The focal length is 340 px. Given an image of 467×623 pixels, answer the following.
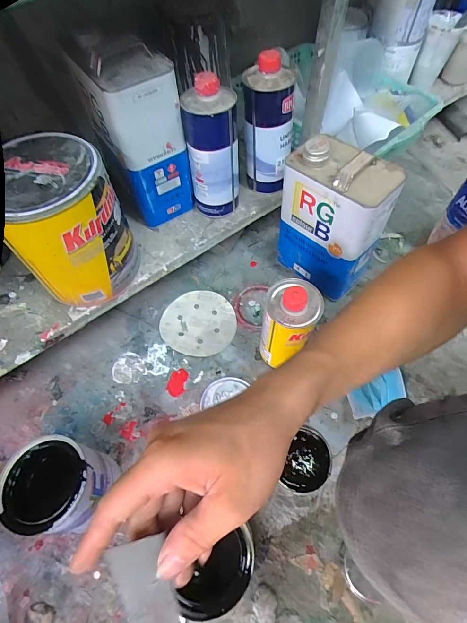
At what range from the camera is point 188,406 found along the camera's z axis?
587 mm

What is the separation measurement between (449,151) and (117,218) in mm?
902

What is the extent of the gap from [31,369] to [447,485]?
2.170ft

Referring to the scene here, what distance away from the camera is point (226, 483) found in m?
0.20

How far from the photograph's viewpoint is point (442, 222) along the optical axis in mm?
696

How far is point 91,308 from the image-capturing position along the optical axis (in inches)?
21.87

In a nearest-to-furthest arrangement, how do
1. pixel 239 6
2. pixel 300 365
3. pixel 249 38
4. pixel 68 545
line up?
pixel 300 365 < pixel 68 545 < pixel 239 6 < pixel 249 38

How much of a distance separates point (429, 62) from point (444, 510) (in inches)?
37.42

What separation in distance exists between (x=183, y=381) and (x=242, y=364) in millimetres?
110

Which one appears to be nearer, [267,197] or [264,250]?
[267,197]

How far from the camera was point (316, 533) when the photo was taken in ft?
1.62

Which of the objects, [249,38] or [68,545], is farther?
[249,38]

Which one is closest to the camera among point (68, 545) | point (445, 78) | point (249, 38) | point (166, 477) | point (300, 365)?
point (166, 477)

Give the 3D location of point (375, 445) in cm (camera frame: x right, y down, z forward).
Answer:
(8.9, 8.4, 21.6)

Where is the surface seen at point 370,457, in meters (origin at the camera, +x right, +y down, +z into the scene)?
(0.085, 0.090, 0.213)

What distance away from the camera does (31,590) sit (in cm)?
46.8

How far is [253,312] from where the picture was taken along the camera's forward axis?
0.69 meters

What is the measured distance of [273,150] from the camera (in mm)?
597

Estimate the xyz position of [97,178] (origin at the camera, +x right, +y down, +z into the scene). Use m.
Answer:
(-0.170, -0.166, 0.431)

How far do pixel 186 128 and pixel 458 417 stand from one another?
500mm

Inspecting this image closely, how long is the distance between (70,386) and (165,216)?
1.146 feet

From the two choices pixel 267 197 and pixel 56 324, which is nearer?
pixel 56 324

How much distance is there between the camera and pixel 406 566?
171 millimetres
